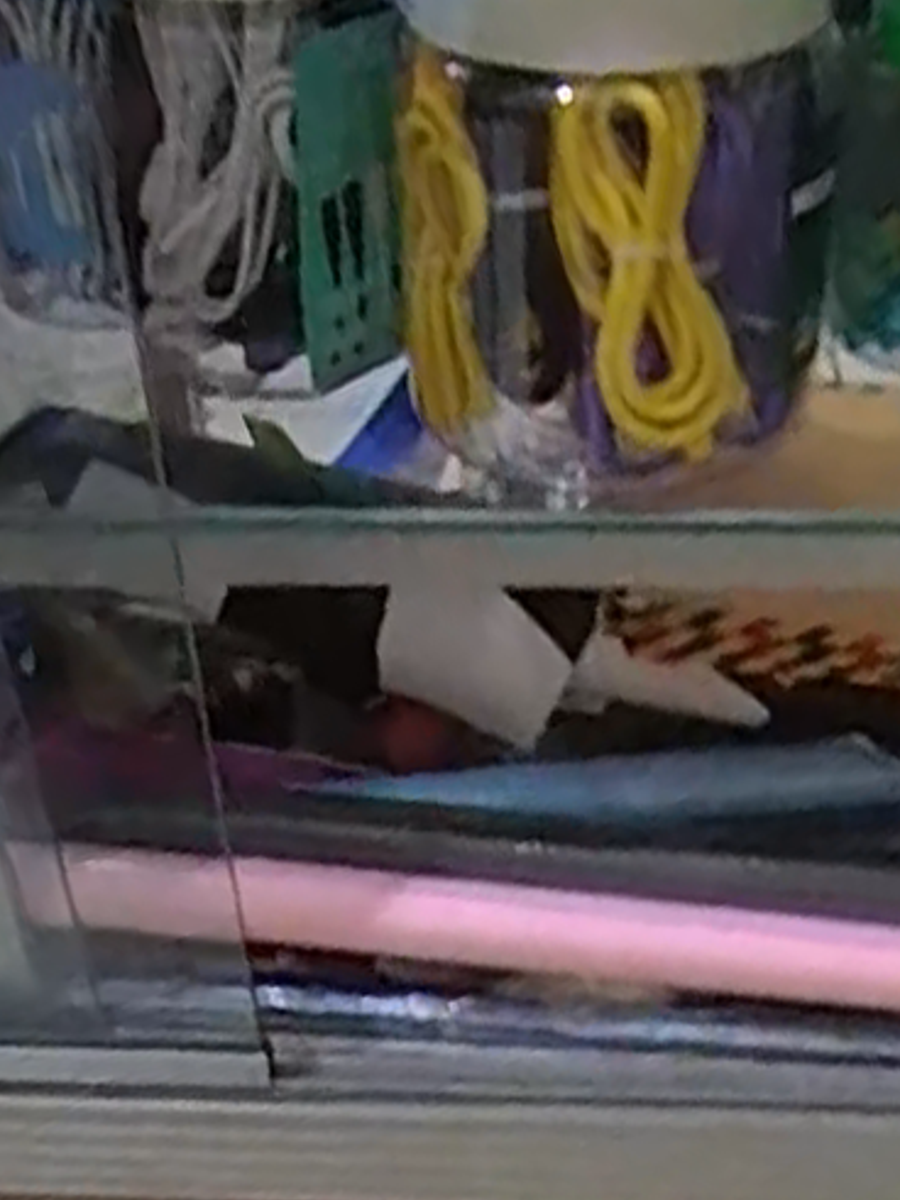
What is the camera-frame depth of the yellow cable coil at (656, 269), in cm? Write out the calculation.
Edge pixels: (614, 79), (672, 462)
Real span parallel to the image plane ≈ 11.9 cm
Span in the image = √((672 - 614)² + (462 - 79)²) = 387 px
Focal length ≈ 1690 px
Distance = focal length · real span / span in the image = 1690 · 11.9 / 387 = 52.0 cm
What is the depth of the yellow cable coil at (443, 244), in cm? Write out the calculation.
Edge pixels: (436, 53), (452, 443)
Real span parallel to the image plane ≈ 13.4 cm
Span in the image = √((452 - 436)² + (443 - 53)²) = 390 px
Distance = focal length · real span / span in the image = 1690 · 13.4 / 390 = 58.1 cm
